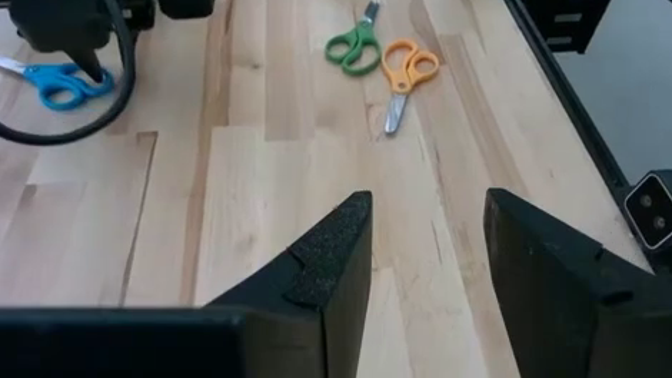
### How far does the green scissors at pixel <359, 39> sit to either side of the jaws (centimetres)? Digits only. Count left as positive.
+4.0

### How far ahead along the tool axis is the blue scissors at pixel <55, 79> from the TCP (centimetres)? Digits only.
29.9

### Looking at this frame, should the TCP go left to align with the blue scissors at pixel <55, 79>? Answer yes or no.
Yes.

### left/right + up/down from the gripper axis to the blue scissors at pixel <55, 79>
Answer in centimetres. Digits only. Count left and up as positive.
(+30.6, -4.4)

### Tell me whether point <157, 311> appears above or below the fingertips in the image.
Below.

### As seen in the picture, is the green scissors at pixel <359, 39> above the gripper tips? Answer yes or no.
Yes.

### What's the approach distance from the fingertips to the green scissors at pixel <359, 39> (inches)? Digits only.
14.8

